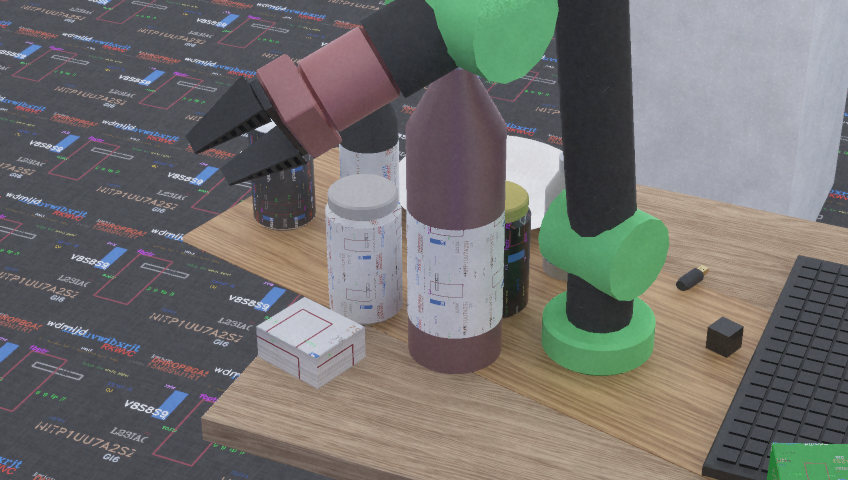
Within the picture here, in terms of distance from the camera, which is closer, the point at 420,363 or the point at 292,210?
the point at 420,363

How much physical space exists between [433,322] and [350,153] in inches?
9.21

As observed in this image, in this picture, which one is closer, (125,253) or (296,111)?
(296,111)

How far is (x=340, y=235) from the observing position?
152.3 centimetres

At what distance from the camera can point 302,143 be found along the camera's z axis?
3.666ft

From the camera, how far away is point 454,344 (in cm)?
149.1

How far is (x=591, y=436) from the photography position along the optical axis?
1432mm

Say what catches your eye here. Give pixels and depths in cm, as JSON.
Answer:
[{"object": "jar", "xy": [364, 248], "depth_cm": 152.3}, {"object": "bottle", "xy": [455, 225], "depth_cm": 142.4}]

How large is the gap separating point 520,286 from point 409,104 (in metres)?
2.230

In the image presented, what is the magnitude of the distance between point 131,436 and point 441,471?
1.448 metres

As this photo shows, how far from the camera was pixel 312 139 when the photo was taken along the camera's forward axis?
3.672ft

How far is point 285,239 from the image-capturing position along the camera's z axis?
5.606ft

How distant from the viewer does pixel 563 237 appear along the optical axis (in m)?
1.466

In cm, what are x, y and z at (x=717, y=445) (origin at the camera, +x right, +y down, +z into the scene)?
(25.0, 17.5, 139.9)

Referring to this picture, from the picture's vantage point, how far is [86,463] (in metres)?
2.685

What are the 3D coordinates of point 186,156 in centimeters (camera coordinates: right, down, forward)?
(-51.5, -18.1, 356.2)

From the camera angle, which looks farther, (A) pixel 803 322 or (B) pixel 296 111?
(A) pixel 803 322

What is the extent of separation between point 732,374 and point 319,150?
1.771 ft
